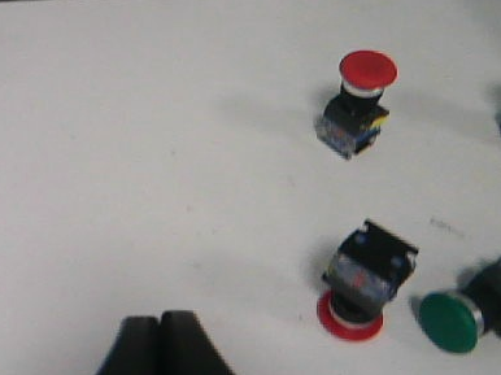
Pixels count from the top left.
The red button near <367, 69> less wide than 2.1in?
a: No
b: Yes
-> b
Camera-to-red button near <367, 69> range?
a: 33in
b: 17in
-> b
